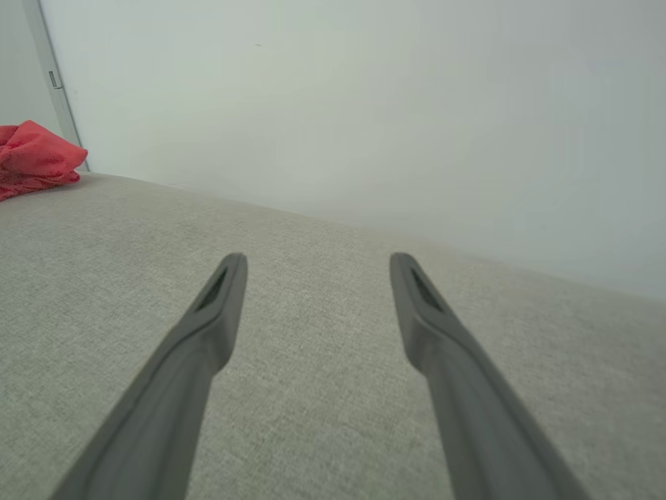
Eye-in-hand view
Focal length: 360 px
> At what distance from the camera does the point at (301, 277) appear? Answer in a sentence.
The point at (301, 277) appears at a camera distance of 0.249 m.
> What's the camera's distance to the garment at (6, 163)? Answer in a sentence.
The distance between the lens and the garment at (6, 163) is 0.356 m.
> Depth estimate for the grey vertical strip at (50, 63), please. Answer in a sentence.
The camera sees the grey vertical strip at (50, 63) at a depth of 0.699 m.
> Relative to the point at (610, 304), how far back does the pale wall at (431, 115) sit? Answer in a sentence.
The range offset of the pale wall at (431, 115) beyond the point at (610, 304) is 0.192 m.
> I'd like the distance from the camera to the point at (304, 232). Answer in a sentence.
The point at (304, 232) lies at roughly 0.325 m from the camera.
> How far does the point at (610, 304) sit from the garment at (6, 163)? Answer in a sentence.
The direct distance between the garment at (6, 163) and the point at (610, 304) works out to 0.574 m.
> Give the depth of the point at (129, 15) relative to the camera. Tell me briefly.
The point at (129, 15) is at a depth of 0.578 m.
